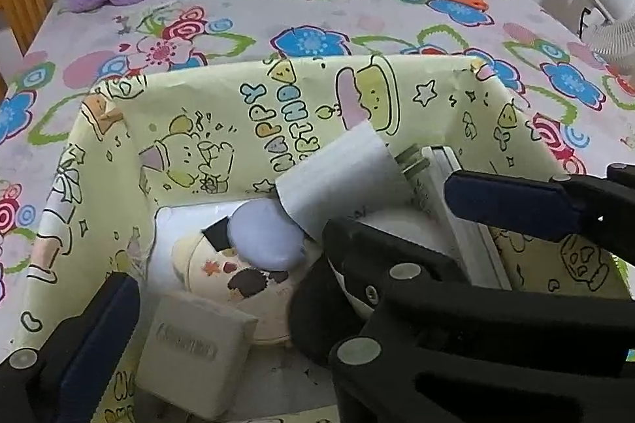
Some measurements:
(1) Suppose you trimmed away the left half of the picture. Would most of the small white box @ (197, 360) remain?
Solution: No.
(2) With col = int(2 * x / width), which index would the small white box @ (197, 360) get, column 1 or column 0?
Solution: Column 0.
